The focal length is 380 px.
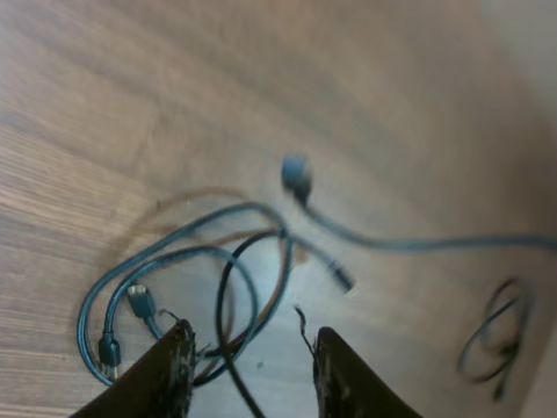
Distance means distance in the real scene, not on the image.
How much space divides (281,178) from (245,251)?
7.1 centimetres

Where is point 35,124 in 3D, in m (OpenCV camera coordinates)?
(-0.147, -0.051, 0.218)

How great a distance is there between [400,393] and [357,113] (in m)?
0.386

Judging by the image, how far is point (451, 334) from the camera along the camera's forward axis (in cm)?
57.2

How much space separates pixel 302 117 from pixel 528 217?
514mm

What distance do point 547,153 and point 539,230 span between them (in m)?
0.137

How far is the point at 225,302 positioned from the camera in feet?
1.060

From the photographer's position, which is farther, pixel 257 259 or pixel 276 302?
pixel 276 302

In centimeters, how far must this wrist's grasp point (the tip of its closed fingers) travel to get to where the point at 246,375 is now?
28.8

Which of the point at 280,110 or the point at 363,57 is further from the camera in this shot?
the point at 363,57

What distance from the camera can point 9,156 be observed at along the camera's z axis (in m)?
0.214

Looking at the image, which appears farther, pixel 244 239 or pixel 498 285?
pixel 498 285

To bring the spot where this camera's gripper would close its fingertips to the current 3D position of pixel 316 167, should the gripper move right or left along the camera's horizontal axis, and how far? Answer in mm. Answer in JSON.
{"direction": "right", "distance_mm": 40}

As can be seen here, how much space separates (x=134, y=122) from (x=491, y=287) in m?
0.599

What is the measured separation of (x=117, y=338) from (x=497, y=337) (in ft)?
2.129

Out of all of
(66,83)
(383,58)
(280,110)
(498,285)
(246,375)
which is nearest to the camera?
(66,83)

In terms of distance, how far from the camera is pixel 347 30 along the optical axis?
13.56 inches

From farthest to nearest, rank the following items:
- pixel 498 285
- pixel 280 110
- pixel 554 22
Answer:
pixel 498 285 → pixel 554 22 → pixel 280 110

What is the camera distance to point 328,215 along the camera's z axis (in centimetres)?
37.5

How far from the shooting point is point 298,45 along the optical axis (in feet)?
1.041

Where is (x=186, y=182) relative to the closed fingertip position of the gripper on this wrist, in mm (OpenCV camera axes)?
(-64, -54, 187)

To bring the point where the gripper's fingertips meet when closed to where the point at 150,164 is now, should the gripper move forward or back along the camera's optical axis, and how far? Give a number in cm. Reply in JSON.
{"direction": "forward", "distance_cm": 16.8}

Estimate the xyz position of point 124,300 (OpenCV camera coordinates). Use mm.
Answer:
(-113, 67, 271)

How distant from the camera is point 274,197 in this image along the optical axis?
33.2cm

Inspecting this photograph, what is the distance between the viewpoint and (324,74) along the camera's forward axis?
33.9cm

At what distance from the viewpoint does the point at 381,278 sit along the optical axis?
0.444m

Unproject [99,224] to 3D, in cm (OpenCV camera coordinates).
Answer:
(-12.3, 1.1, 25.1)
